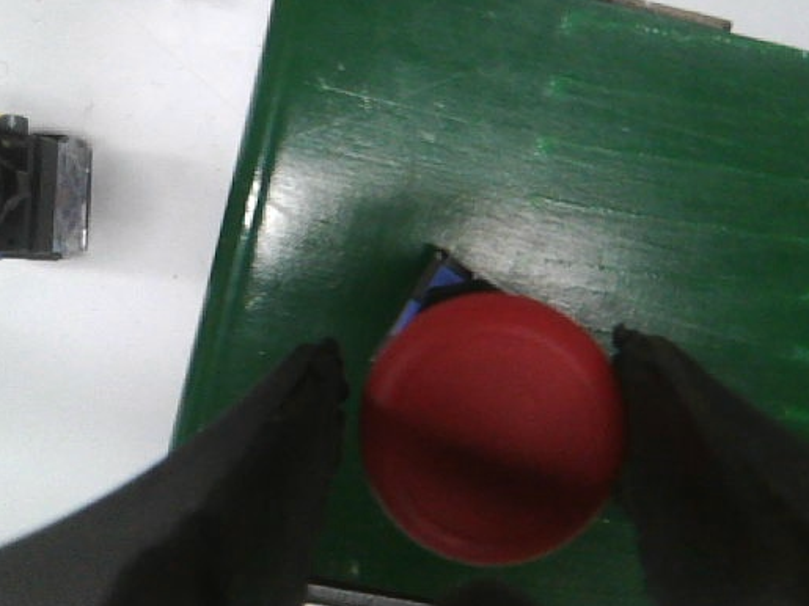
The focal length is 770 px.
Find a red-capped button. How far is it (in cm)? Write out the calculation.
Pixel: (494, 421)
Endpoints: (492, 292), (492, 562)
Size in the image = 562 - 292 = 270 px
Real size ≈ 3.8 cm
Distance from the camera = focal length * real size / size in the image = 770 * 3.8 / 270 = 10.8 cm
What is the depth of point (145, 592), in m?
0.062
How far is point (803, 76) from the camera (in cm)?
19.2
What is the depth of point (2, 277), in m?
0.241
